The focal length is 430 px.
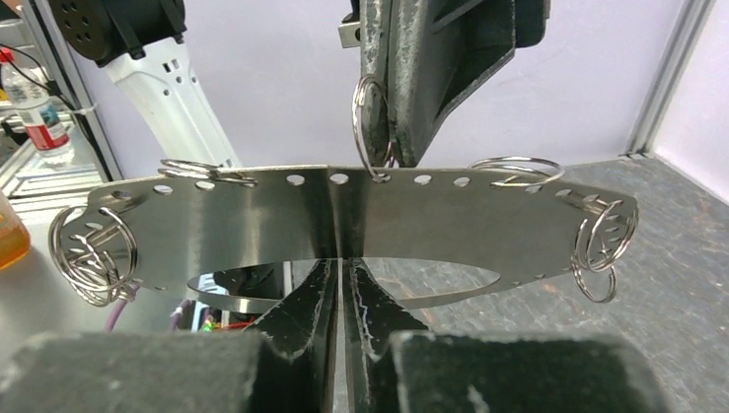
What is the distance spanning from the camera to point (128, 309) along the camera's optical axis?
54.4 cm

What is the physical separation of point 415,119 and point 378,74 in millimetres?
14

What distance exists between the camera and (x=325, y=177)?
105 mm

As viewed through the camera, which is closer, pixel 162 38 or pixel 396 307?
pixel 396 307

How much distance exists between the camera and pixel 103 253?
0.365 ft

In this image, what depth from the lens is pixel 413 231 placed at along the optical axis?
0.396ft

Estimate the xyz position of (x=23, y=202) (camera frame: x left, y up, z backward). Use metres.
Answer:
(0.623, 0.007, -0.743)

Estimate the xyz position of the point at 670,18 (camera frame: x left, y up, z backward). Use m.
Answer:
(-0.524, 0.324, -0.755)

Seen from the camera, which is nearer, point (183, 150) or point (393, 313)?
point (393, 313)

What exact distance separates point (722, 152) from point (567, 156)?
241mm

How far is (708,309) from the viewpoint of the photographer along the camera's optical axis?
1.774 feet

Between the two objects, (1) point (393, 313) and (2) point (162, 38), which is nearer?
(1) point (393, 313)

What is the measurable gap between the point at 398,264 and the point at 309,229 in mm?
498

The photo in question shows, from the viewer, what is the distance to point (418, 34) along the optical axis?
102 mm

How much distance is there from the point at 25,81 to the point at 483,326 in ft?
2.925

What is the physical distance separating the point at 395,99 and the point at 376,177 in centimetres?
1.9

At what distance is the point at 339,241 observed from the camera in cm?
12.4

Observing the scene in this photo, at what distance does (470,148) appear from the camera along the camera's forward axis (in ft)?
2.768

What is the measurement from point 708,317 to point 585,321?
14.7 cm

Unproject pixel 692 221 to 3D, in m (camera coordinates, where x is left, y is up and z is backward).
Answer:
(-0.506, -0.023, -0.679)

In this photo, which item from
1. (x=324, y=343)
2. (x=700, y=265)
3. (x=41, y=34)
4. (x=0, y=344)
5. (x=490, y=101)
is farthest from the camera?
(x=490, y=101)

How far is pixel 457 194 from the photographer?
4.41 inches

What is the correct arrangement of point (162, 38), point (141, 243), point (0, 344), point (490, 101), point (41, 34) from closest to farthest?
point (141, 243) < point (162, 38) < point (0, 344) < point (41, 34) < point (490, 101)
